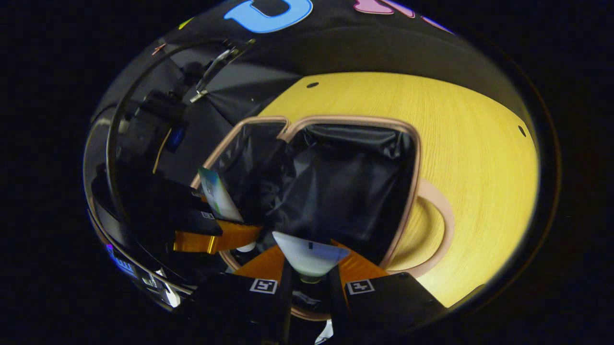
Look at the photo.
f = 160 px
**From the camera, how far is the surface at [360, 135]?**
approx. 22.7 cm

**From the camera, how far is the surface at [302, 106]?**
approx. 45.2 cm

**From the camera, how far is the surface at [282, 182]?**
approx. 29.8 cm

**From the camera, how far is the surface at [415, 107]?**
approx. 27.3 cm

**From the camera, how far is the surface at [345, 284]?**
approx. 6.0 cm

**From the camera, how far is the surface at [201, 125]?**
approx. 56.3 cm

